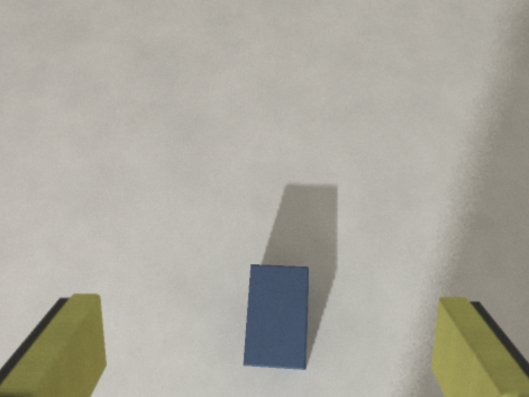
- How far does the hand need to go straight ahead to be even with the block at (276, 317) in m?
- 0.209 m
- What's the distance from the claw tips to the surface at (459, 136) in m?
- 0.391 m
- Teleop check — nudging the hand 0.6 m forward, would it still be short of the surface at (354, 253)? (yes/no)
- no
- Is the surface at (354, 253) sitting left or right of the fingertips?
- right
- How far is the surface at (198, 181) from my fingertips in m?
- 0.349 m
- how much do we shift the wrist sideways to center the fingers on the block at (276, 317)
(in m)
- right 0.005 m
